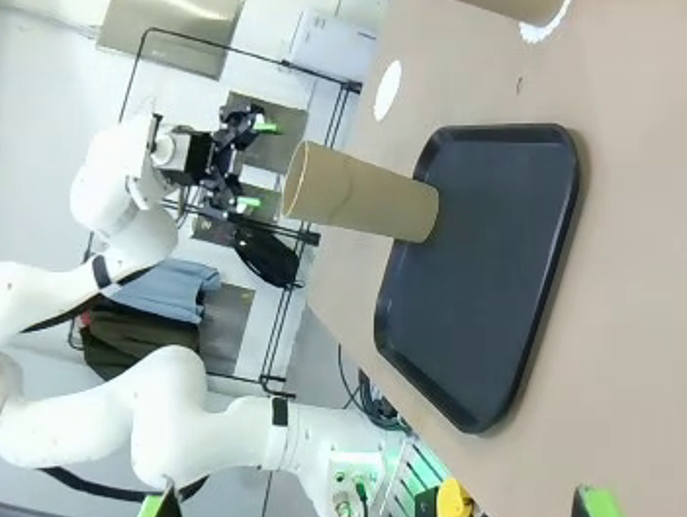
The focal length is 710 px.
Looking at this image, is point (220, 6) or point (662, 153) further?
point (220, 6)

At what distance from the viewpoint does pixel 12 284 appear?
3.132ft

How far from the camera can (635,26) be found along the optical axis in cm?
49.1

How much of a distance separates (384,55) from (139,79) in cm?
345.6

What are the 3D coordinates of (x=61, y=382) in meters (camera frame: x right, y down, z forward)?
(-1.788, 0.761, 4.219)

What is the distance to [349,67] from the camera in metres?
4.295

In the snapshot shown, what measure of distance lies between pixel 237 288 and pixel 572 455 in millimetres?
4153

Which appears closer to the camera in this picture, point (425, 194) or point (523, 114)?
point (523, 114)

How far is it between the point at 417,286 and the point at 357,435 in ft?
1.244

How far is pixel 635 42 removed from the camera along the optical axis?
48.8cm

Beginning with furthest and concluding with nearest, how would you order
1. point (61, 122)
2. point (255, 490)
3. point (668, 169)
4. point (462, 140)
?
point (255, 490), point (61, 122), point (462, 140), point (668, 169)

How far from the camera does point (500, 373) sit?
0.561m

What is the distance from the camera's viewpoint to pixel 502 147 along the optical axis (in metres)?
0.649

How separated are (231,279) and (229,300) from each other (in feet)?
0.455

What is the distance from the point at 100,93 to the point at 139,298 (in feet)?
4.265

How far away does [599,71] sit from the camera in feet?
1.727

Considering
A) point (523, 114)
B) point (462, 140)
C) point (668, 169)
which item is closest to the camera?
point (668, 169)

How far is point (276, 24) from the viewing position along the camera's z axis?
4.347 meters

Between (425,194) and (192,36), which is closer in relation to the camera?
(425,194)

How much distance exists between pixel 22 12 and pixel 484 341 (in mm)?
4348

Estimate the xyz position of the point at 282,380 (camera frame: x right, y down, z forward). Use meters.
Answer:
(-0.404, 0.806, 4.652)

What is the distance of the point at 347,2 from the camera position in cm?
442.2

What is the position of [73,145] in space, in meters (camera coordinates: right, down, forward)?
(-1.669, -0.715, 4.174)
